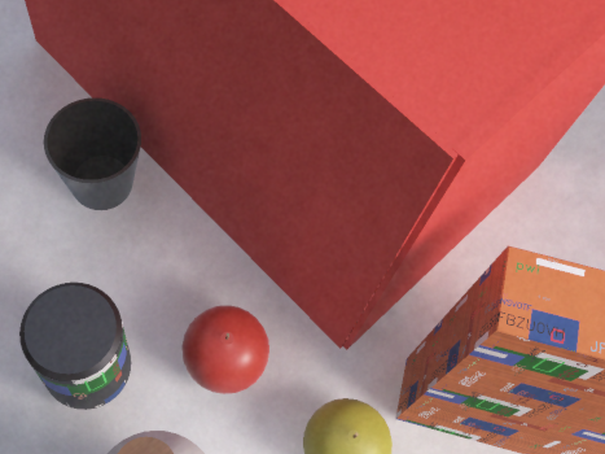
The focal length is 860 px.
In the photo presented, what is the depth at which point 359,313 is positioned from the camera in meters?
0.655

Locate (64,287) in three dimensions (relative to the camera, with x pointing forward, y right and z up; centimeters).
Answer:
(62.3, -17.5, -4.5)

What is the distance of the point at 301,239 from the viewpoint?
64.5 cm

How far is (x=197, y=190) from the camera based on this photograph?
754mm

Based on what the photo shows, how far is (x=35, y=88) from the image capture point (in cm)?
80.9

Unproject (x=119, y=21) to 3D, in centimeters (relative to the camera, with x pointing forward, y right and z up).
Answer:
(63.1, -13.6, 15.3)

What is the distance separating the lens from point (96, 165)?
78.0cm

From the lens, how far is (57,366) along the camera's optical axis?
599 mm

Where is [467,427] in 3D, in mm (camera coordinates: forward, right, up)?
(693, 129, -157)

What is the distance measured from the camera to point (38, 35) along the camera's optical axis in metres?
0.813

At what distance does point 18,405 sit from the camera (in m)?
0.692

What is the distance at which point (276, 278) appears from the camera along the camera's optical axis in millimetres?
749
